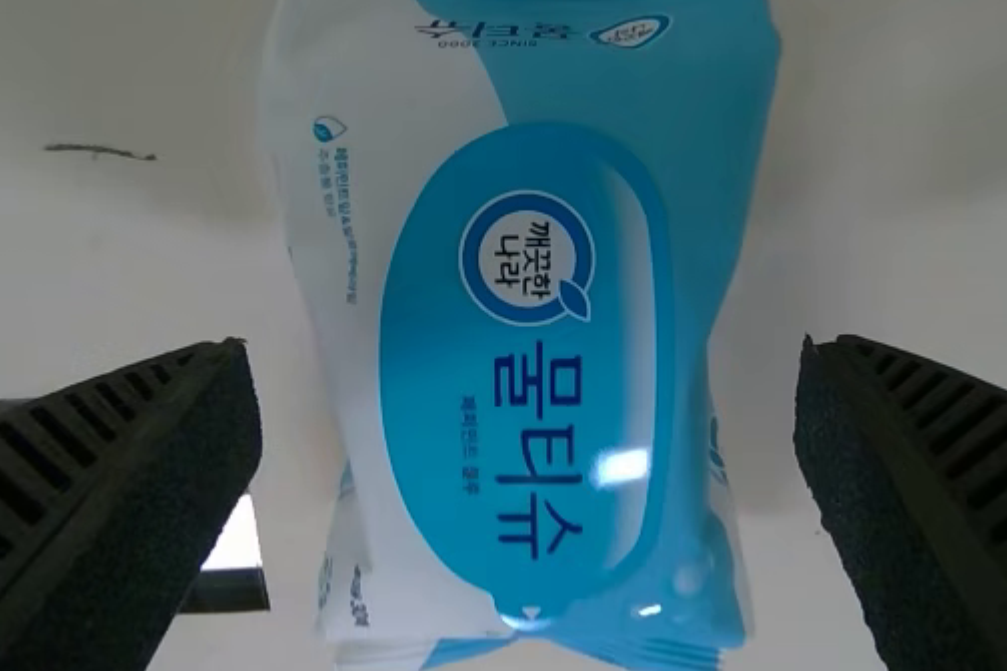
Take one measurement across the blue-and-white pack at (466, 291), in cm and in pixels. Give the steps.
True span ≈ 6.4 cm
Opposite edges: (304, 289), (722, 296)
Span in the image = √((722 - 304)² + (296 - 289)²) = 418 px
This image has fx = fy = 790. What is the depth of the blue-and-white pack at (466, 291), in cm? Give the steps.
Depth = focal length · true span / span in the image = 790 · 6.4 / 418 = 12.1 cm
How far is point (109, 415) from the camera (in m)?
0.091
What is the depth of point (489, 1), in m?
0.126
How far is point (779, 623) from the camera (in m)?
0.201
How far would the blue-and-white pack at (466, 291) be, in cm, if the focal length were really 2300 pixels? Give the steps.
Depth = focal length · true span / span in the image = 2300 · 6.4 / 418 = 35.2 cm
